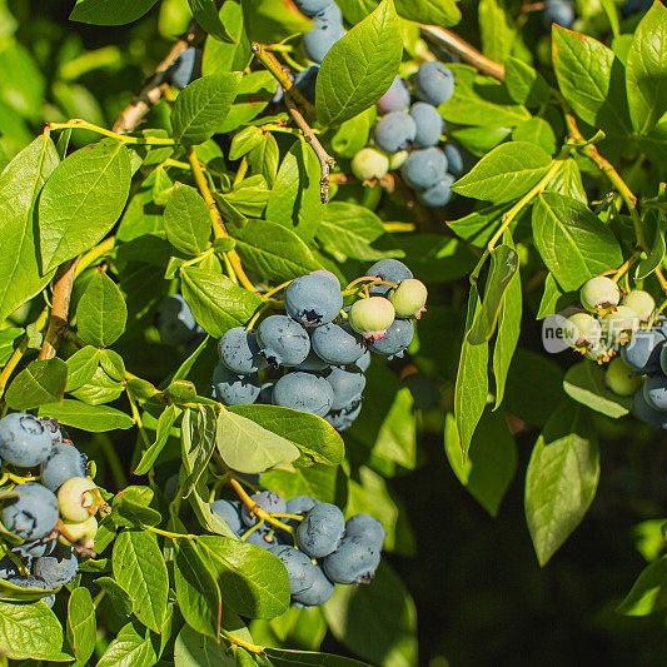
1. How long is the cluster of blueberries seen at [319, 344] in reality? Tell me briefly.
I'd say 5.6 cm.
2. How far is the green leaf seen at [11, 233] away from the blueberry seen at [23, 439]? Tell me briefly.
Best guess: 5.2 cm.
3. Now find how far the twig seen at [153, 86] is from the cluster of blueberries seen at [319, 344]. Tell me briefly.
Close to 11.1 cm.
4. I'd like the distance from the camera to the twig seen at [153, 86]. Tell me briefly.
Roughly 31.3 cm from the viewpoint.
